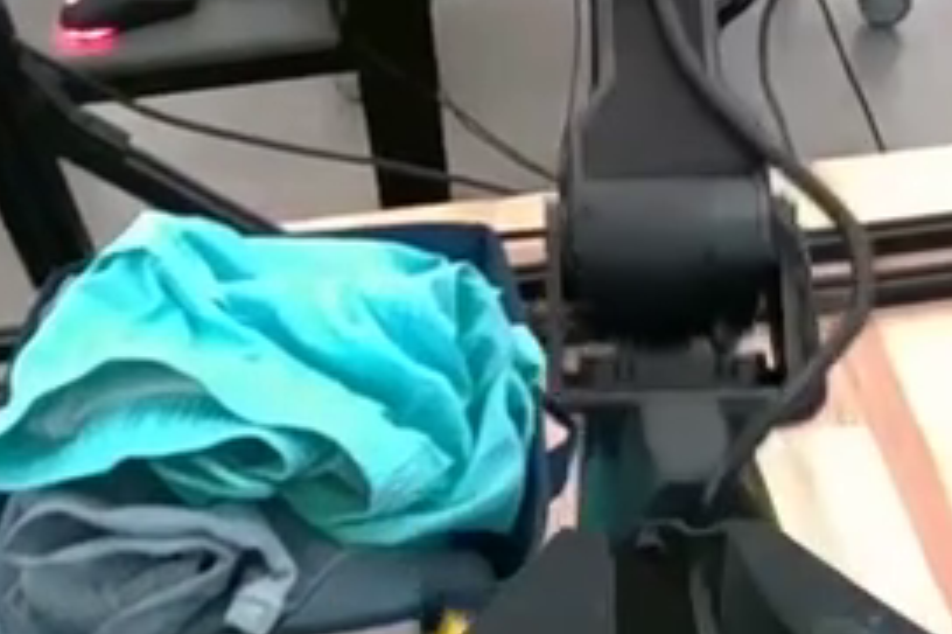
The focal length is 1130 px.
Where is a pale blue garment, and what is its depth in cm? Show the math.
Location: (295, 366)
Opposite edges: (30, 342), (536, 416)
Span in pixels = √((536 − 30)² + (416 − 342)²) = 511 px
Actual span ≈ 25.1 cm
Depth = focal length × actual span ÷ span in pixels = 1130 × 25.1 ÷ 511 = 55.5 cm
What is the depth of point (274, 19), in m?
1.01
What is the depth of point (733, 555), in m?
0.10
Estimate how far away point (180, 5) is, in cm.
100.2
